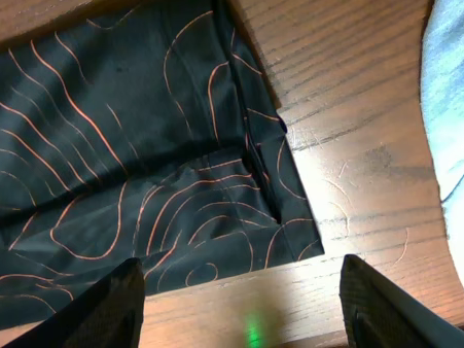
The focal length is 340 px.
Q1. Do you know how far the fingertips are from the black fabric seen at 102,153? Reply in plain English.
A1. Distance from the claw tips to the black fabric seen at 102,153 is estimated at 4.5in.

